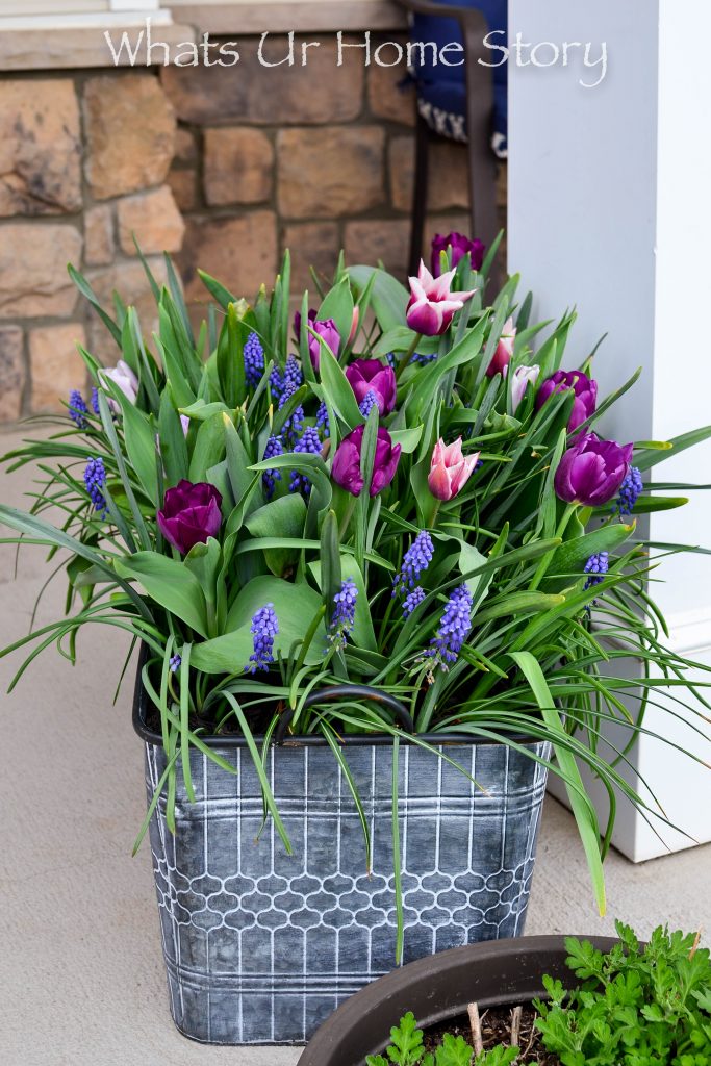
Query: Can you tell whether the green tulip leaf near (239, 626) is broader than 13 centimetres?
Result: No
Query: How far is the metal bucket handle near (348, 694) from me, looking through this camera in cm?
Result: 129
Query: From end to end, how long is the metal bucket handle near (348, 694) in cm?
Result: 9
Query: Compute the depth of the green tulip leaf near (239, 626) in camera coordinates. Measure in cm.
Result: 134
